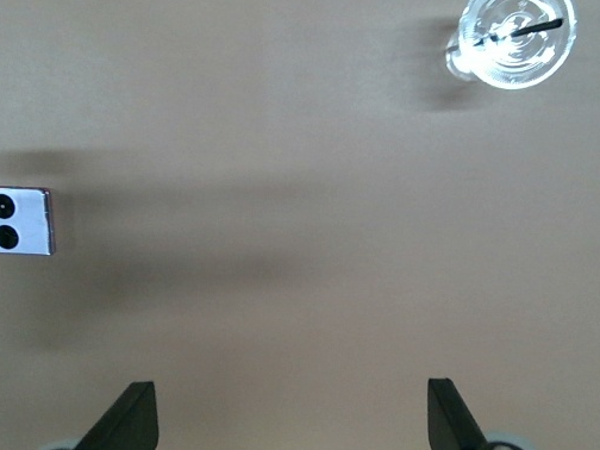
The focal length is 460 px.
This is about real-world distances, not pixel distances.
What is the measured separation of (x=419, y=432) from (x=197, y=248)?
1.290ft

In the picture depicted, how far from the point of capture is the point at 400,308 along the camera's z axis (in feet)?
1.94

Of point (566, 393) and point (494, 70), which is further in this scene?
point (566, 393)

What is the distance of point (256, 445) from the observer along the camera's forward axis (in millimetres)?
655

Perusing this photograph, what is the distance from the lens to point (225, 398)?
25.29 inches

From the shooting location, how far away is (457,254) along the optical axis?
568 mm

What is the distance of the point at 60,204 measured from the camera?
601 millimetres

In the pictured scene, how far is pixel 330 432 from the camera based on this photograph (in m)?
0.64

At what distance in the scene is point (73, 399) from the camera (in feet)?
2.18

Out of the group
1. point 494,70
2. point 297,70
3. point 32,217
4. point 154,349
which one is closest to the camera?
point 494,70

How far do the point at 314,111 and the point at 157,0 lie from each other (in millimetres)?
220

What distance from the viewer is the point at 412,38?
51.6 centimetres

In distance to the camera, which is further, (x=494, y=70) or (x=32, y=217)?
(x=32, y=217)

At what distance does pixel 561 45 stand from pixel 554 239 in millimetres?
261

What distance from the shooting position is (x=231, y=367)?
631 mm

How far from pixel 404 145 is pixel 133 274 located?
38.3 centimetres

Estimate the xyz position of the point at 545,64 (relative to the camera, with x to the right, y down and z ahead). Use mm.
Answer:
(213, -139, 385)

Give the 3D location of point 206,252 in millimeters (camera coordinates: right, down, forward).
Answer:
(-119, 36, 598)

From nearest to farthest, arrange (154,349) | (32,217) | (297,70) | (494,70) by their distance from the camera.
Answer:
1. (494,70)
2. (297,70)
3. (32,217)
4. (154,349)

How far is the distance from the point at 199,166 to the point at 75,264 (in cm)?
21.6

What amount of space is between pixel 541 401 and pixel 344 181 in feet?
1.31

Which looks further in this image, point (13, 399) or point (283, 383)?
point (13, 399)

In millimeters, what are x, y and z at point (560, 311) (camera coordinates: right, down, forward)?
(333, 111, 572)
